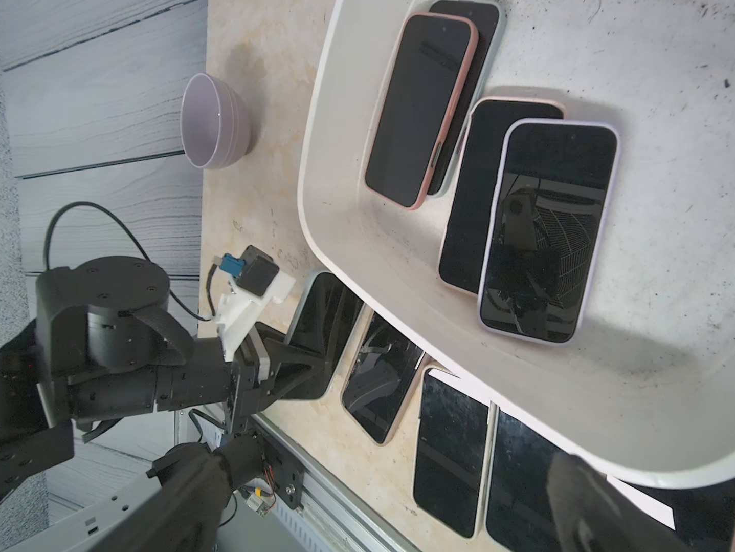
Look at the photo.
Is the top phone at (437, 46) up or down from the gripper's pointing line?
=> Up
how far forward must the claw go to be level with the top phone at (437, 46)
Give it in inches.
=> 10.7 in
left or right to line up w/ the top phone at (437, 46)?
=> Right
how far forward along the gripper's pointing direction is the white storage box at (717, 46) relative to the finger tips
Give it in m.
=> 0.172 m
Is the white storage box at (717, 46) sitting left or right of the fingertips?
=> Right
